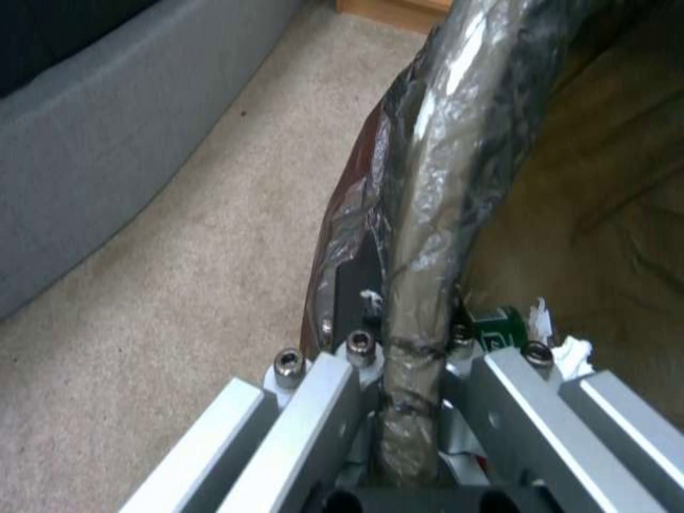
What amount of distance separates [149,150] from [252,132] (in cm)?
18.6

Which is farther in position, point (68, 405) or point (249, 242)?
point (249, 242)

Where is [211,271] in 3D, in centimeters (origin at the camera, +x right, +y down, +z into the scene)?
(-17.8, 1.4, 46.9)

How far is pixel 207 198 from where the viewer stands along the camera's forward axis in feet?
1.765

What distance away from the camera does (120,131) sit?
1.458 feet

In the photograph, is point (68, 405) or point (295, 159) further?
point (295, 159)

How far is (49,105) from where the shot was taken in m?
0.366

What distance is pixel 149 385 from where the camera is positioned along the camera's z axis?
1.269 ft

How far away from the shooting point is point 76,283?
0.445 meters

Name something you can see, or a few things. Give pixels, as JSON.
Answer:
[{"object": "green-labelled bottle", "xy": [501, 323]}]

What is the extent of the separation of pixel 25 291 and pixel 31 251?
4.4 centimetres

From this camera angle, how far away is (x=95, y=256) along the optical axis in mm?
469

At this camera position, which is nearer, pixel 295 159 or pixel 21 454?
pixel 21 454

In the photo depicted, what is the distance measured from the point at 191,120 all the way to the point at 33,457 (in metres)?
0.394

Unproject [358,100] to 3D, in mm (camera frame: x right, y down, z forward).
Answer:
(33, -241, 704)

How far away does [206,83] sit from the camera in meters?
0.578

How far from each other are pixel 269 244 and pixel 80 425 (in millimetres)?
268

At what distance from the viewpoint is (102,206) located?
0.456 meters
